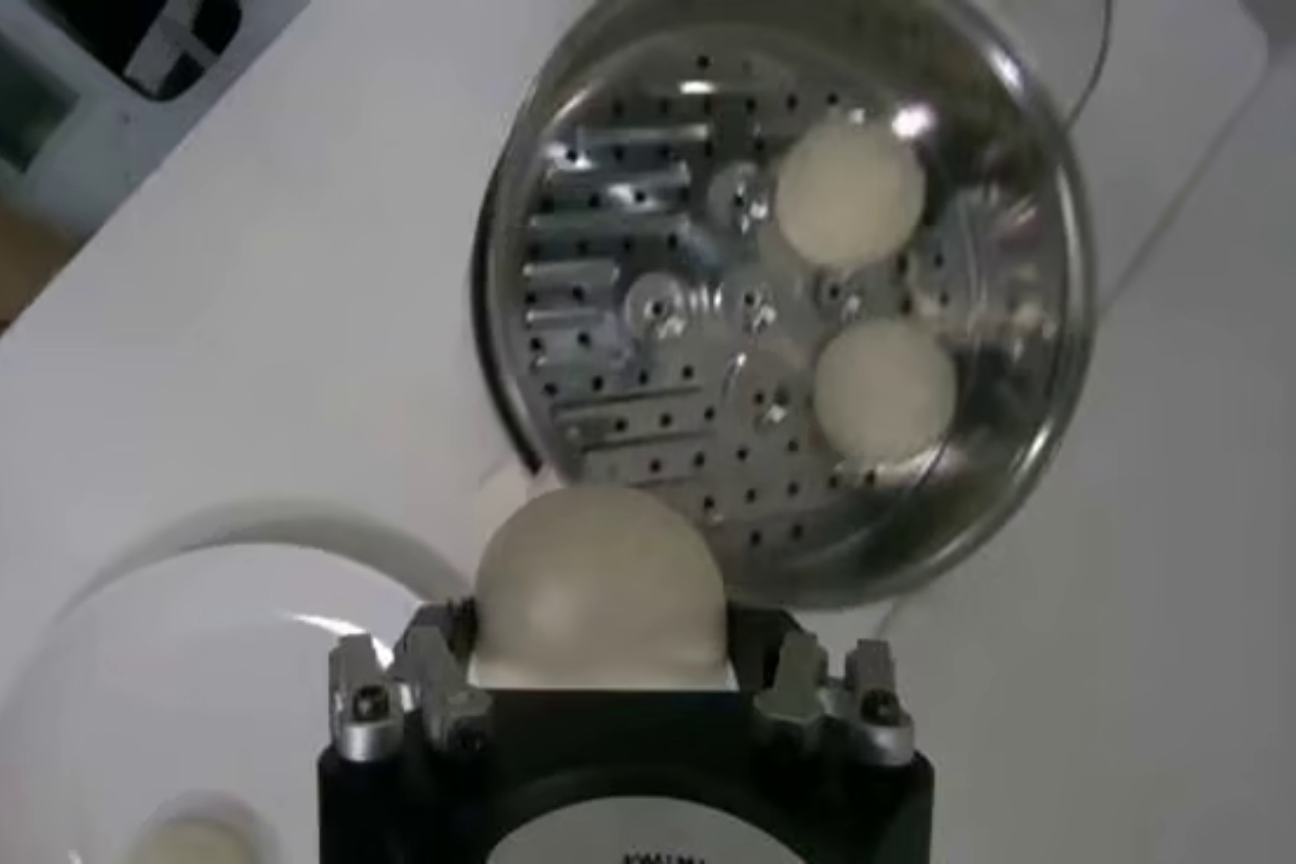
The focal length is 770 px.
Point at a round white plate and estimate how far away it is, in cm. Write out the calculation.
Position in the image: (165, 721)
Opposite edges: (197, 552), (197, 815)
Span in pixels = 815 - 552 = 263 px
True span: about 17.3 cm
Depth = focal length * true span / span in pixels = 770 * 17.3 / 263 = 50.7 cm
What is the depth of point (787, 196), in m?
0.40
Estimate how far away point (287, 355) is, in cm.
50.3
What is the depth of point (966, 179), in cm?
42.5
